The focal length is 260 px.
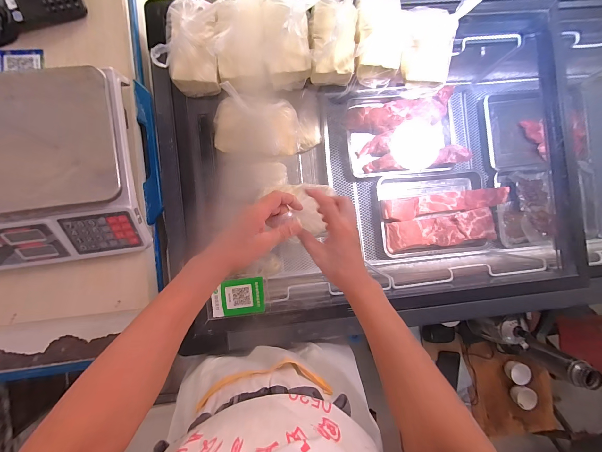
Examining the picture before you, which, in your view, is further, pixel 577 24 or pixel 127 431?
pixel 577 24

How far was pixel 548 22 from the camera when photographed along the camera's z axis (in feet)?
2.15

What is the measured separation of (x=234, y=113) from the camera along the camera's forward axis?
1.833 feet

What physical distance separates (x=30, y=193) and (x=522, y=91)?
1.41 meters

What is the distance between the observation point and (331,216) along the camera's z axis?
0.40 meters

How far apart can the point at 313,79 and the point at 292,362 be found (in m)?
0.60

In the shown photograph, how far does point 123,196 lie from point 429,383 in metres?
0.54

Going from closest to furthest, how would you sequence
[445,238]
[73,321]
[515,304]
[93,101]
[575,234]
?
1. [93,101]
2. [73,321]
3. [575,234]
4. [515,304]
5. [445,238]

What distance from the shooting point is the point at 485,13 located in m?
0.65

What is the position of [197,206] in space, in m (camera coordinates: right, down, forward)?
(-0.239, -0.045, 0.594)

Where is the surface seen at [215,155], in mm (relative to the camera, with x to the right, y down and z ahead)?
(-195, -160, 584)

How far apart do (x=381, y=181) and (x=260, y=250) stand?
0.68m

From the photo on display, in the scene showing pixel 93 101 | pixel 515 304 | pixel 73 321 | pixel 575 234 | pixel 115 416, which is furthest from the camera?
pixel 515 304

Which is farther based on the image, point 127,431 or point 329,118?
point 329,118

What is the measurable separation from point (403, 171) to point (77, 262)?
953mm

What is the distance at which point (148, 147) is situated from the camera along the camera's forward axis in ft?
1.89

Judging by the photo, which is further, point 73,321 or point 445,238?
point 445,238

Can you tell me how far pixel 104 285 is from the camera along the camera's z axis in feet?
1.69

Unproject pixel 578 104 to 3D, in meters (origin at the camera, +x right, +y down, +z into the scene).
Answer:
(1.033, -0.453, 0.955)

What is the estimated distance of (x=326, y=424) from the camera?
1.118 ft

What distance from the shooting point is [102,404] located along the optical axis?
267mm

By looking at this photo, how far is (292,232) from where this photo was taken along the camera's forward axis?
39.4 cm

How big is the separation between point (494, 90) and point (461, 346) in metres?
0.96
